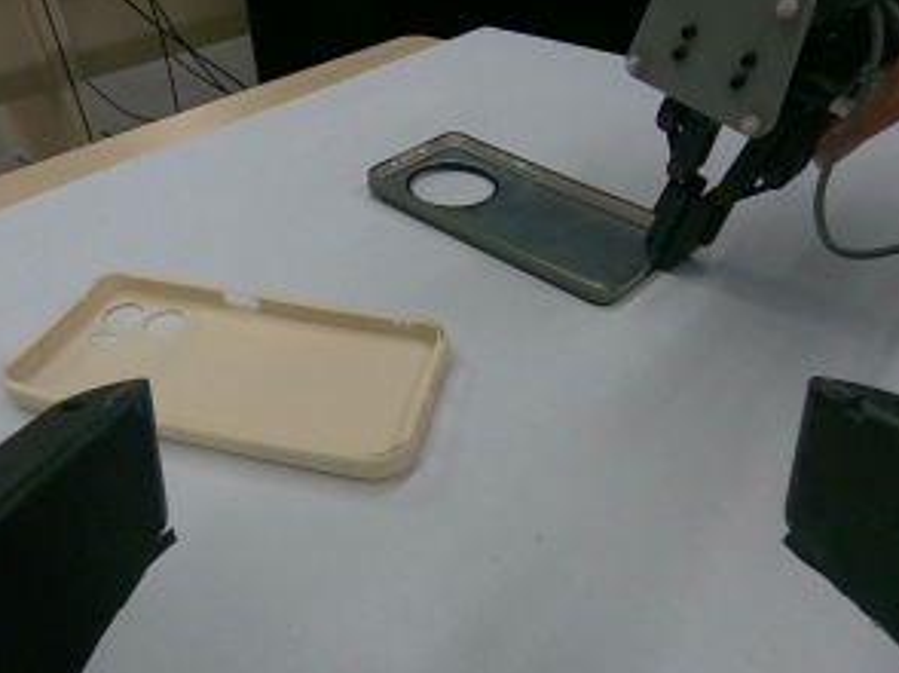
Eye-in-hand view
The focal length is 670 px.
> How far into the scene is the beige phone case near (246, 368), counting from the camera in cm? No need to be exact. Number only.
28
> I'd like the real length of the beige phone case near (246, 368), please. (in cm) No need to be exact. Number only.
17
> Quick one: depth of the translucent grey phone case near (524, 215) in cm? No need to be exact. Number only.
36
> How far is the translucent grey phone case near (524, 215) located from the beige phone case near (246, 368) in cm? No need to be exact. Number only.
18
